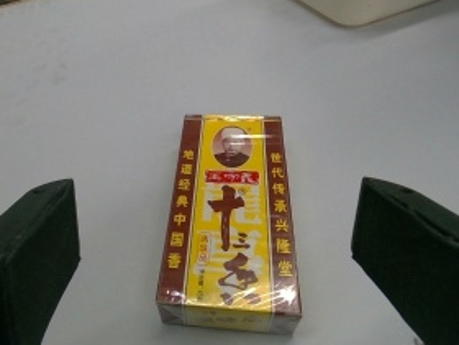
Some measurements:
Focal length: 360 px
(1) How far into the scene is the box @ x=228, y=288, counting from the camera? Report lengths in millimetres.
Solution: 148
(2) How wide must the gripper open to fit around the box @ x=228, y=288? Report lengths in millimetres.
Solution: 57
